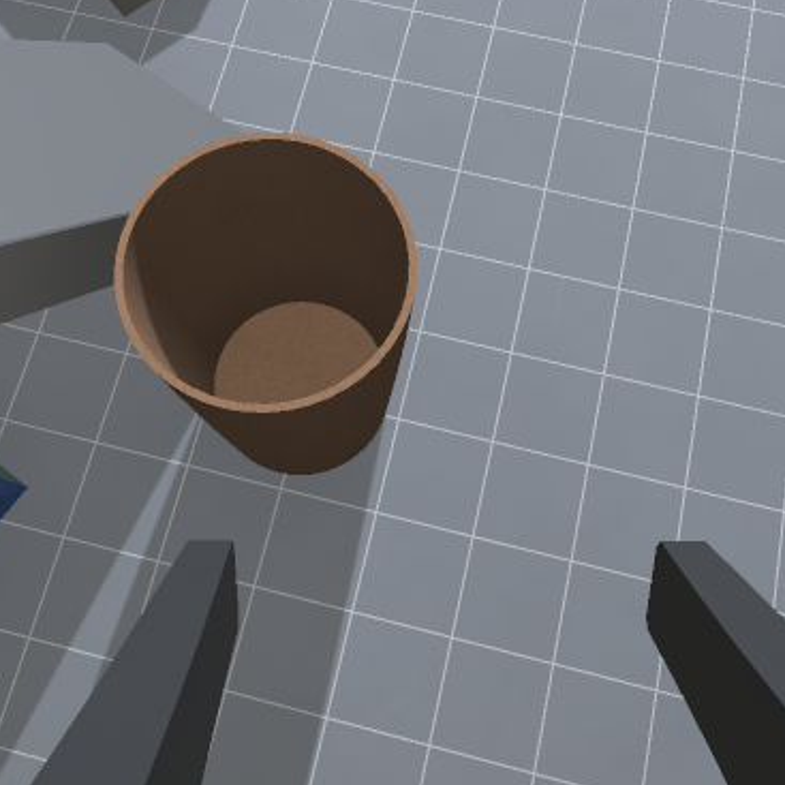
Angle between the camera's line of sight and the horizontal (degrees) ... 75
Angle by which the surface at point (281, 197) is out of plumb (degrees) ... 1
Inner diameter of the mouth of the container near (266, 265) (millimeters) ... 59
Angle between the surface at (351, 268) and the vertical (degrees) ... 2
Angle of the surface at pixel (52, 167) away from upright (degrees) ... 44
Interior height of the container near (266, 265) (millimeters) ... 88
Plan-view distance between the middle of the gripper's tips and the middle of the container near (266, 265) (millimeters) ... 72
